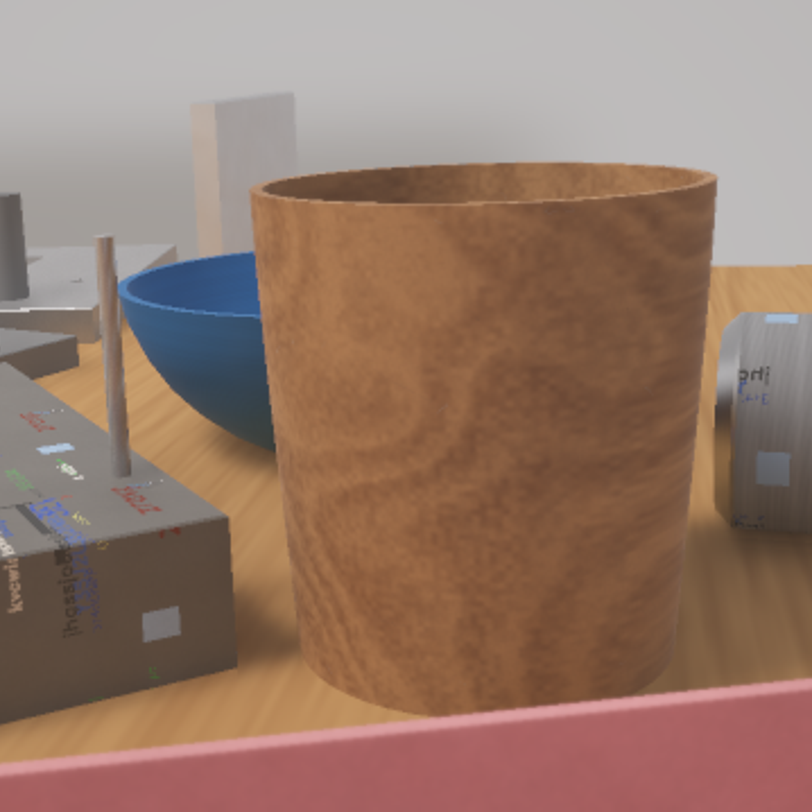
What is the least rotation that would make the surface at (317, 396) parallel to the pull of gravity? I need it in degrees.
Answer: 3 degrees
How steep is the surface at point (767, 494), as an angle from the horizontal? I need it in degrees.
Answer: 65 degrees
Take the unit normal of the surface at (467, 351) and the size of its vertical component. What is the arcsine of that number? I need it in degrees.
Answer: 3 degrees
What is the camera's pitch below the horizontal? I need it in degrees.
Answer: 14 degrees
